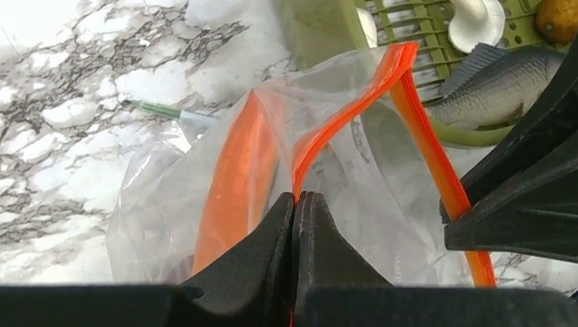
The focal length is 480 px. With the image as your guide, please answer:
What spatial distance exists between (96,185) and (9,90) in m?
0.100

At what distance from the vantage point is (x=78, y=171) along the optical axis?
37.7 centimetres

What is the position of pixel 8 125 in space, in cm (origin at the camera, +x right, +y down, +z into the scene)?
(-21.2, -2.9, 37.3)

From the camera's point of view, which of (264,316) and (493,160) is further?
(493,160)

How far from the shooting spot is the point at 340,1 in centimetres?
26.4

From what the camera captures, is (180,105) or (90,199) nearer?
(90,199)

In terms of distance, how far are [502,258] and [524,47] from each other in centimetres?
20.2

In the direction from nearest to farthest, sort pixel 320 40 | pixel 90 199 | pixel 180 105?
pixel 320 40 < pixel 90 199 < pixel 180 105

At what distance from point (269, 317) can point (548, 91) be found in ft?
0.604

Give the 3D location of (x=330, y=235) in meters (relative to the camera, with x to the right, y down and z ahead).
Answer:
(0.009, 0.016, 0.107)

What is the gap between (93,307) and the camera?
35 mm

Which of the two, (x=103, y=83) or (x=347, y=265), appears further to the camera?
(x=103, y=83)

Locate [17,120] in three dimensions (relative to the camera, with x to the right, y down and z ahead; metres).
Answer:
(-0.207, -0.034, 0.375)

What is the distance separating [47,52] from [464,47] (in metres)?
0.365

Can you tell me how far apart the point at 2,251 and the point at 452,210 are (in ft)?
1.034

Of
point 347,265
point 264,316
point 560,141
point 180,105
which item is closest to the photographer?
point 264,316

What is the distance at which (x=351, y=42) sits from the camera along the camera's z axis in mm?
262

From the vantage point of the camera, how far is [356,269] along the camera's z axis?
0.288 feet

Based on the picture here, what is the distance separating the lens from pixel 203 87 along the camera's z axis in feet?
1.353

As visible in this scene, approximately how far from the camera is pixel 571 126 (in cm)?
19.4

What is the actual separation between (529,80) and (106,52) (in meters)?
0.371

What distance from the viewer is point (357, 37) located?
26.1cm

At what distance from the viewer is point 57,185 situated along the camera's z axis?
1.221 ft
